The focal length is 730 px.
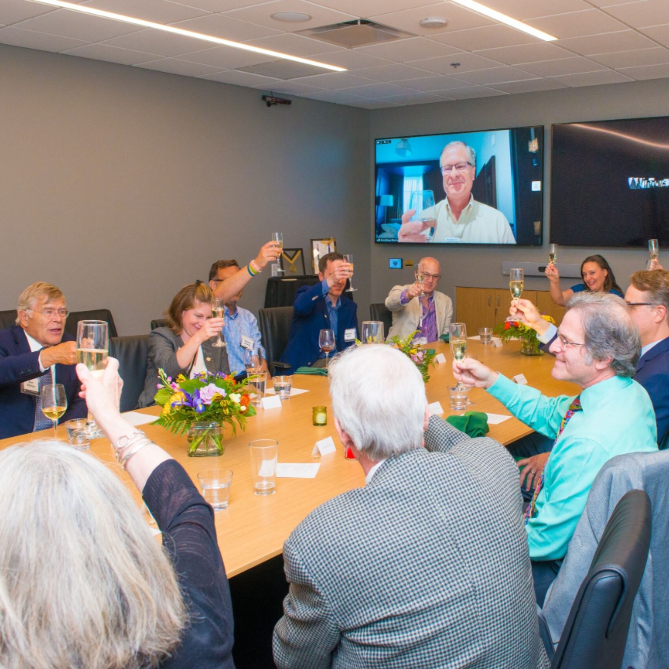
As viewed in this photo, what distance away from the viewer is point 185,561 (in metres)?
1.12

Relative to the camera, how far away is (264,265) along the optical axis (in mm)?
4477

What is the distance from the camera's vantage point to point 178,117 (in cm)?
688

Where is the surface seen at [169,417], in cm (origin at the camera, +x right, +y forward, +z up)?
(-60, 265, -30)

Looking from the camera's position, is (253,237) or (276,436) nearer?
(276,436)

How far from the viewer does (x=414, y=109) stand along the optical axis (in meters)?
8.73

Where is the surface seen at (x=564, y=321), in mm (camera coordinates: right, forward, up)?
(745, 2352, 42)

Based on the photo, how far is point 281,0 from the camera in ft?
14.9

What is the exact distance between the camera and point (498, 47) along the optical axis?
19.1 ft

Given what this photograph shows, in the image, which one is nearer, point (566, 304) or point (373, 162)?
point (566, 304)

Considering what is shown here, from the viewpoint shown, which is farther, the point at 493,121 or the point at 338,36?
the point at 493,121

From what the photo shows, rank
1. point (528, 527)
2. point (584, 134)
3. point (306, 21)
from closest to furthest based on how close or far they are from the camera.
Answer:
1. point (528, 527)
2. point (306, 21)
3. point (584, 134)

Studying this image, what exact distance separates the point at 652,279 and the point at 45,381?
2.72 m

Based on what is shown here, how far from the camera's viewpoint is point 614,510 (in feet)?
5.28

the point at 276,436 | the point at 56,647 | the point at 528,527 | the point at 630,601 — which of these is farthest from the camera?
the point at 276,436

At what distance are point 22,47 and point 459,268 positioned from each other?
5.13m

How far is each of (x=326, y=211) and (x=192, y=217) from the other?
2.04 meters

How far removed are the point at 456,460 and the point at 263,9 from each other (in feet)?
13.4

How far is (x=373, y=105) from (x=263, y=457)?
23.9 feet

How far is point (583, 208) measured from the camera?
7.59 m

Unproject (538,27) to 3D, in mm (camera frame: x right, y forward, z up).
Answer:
(1452, 5184, 2192)

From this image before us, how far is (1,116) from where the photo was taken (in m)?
5.57

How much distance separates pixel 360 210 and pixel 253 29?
161 inches
